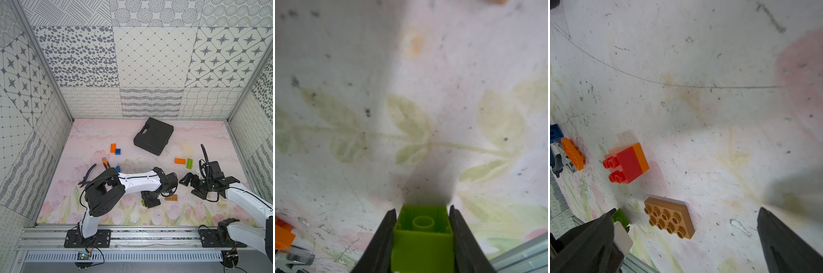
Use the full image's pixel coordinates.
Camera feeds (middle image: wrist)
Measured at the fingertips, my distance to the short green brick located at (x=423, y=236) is 0.02 meters.
